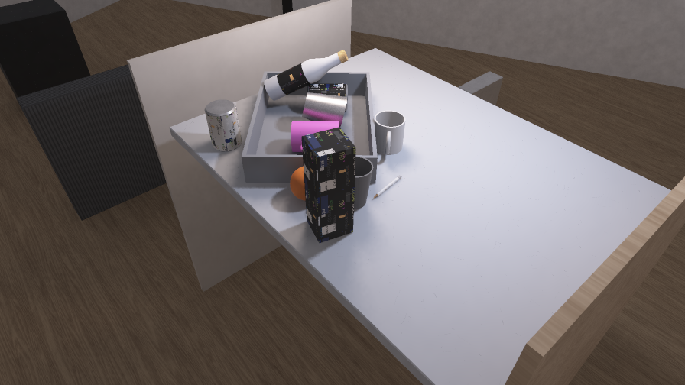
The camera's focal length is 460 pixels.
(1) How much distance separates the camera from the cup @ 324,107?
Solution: ~1.15 m
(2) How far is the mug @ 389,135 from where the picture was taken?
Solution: ~1.09 m
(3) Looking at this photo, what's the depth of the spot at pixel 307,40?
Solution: ~1.57 m
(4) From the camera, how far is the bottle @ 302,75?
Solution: ~1.21 m
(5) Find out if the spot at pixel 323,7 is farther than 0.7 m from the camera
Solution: Yes
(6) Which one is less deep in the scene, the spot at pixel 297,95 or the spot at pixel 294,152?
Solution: The spot at pixel 294,152
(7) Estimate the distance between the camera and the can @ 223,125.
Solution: ~1.10 m
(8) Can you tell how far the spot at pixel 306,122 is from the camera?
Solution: ~1.11 m
